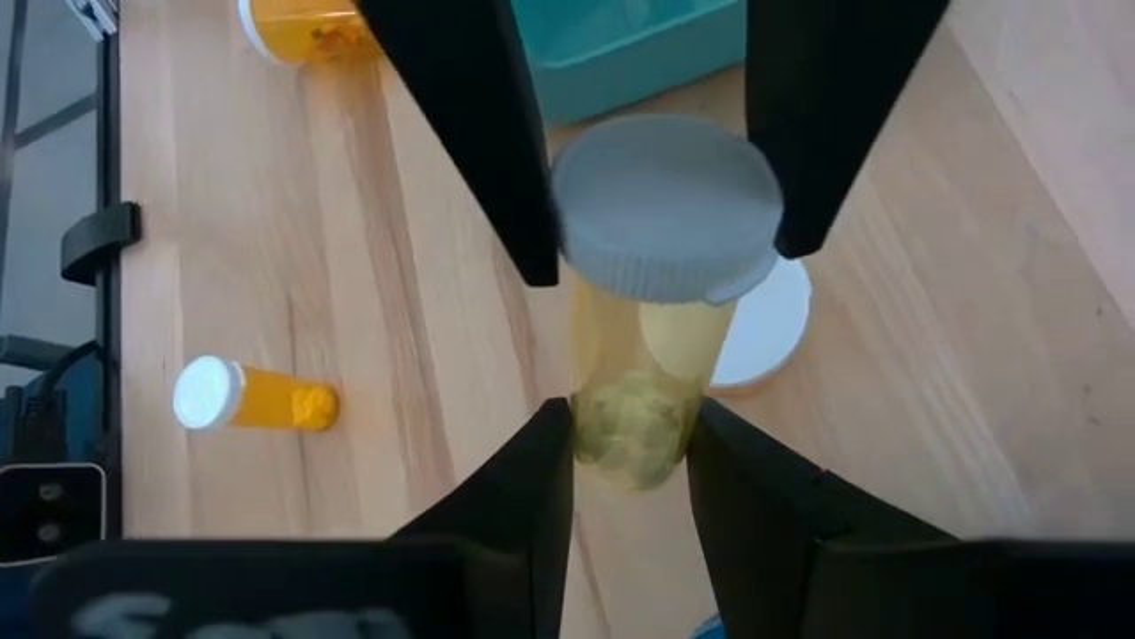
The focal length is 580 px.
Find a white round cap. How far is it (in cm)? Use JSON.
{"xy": [210, 380], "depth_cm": 20.4}
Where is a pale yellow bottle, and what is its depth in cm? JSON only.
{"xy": [664, 185], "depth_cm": 6.2}
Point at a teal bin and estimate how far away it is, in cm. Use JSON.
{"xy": [616, 50], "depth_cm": 19.5}
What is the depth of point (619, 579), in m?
0.20
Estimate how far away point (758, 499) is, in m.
0.07
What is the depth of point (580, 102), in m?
0.22
